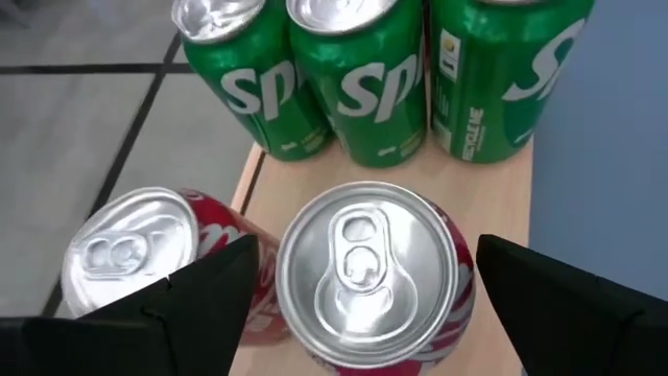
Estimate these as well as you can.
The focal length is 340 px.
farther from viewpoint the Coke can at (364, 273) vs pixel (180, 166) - Pixel (180, 166).
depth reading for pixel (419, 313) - 85 millimeters.
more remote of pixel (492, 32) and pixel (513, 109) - Pixel (513, 109).
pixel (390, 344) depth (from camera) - 84 millimeters.
